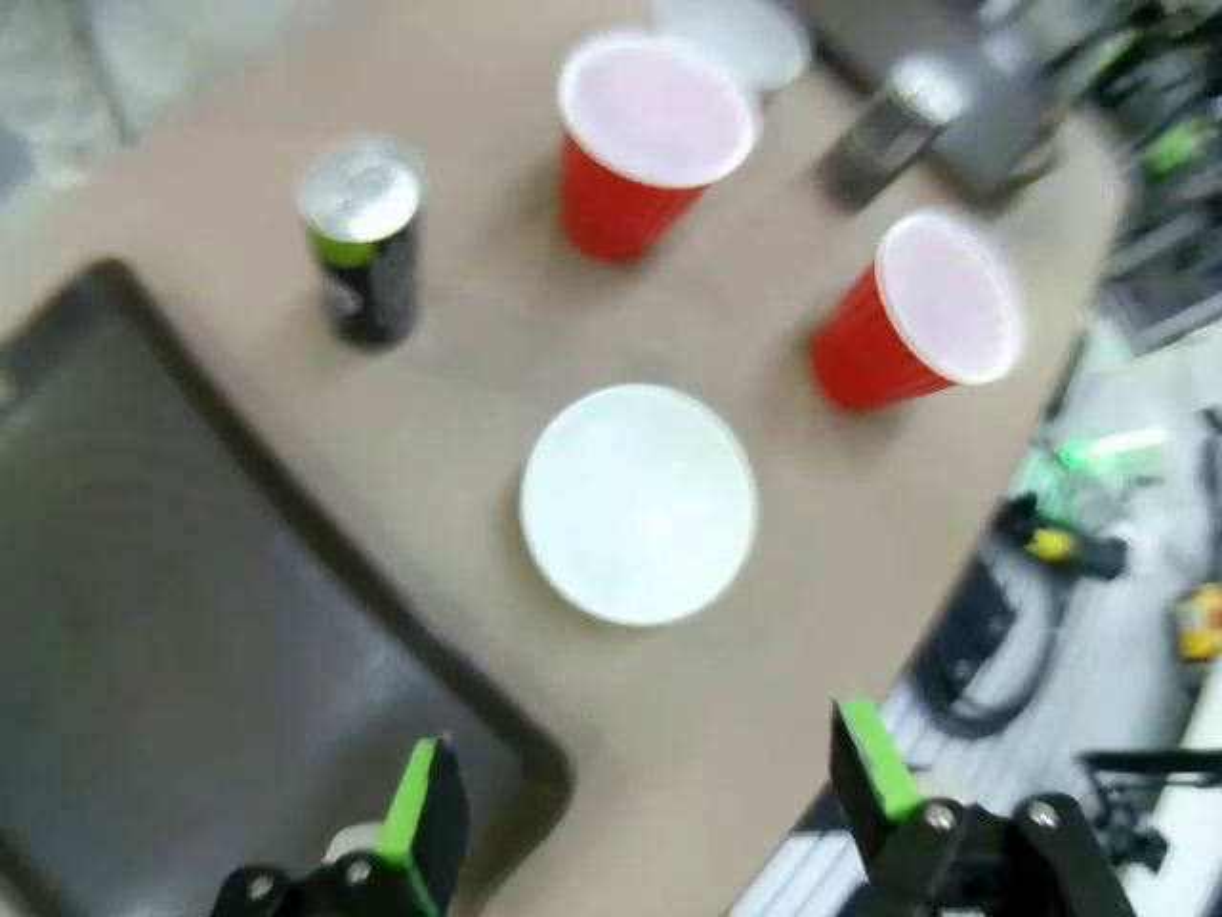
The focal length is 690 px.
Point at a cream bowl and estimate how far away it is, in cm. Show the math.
Position in the image: (638, 503)
Edge pixels: (638, 384), (638, 625)
Size in pixels = 625 − 384 = 241 px
True size ≈ 12.7 cm
Distance from the camera = focal length × true size / size in pixels = 690 × 12.7 / 241 = 36.4 cm
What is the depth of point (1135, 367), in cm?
71.4
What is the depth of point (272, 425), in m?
0.320
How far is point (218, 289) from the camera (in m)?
0.321
